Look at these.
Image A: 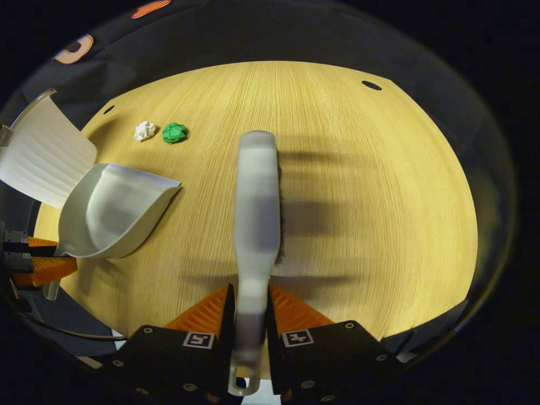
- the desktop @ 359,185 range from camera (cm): 20
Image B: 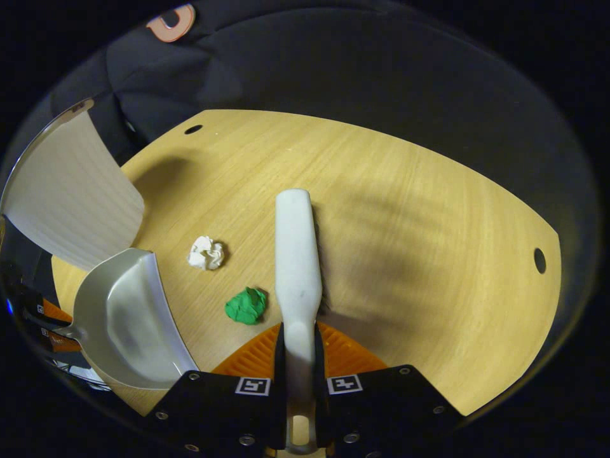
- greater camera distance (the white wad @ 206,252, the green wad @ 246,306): white wad
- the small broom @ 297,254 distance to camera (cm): 15
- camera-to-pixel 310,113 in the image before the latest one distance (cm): 26
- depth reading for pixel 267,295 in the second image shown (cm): 19
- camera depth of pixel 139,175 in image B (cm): 32
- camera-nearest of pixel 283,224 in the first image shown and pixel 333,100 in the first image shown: pixel 283,224 in the first image shown
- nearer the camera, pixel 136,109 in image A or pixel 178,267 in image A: pixel 178,267 in image A
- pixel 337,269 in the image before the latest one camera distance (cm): 16
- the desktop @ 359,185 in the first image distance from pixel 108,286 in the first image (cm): 36
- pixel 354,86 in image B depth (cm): 28
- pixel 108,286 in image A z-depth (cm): 15
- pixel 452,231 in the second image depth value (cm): 22
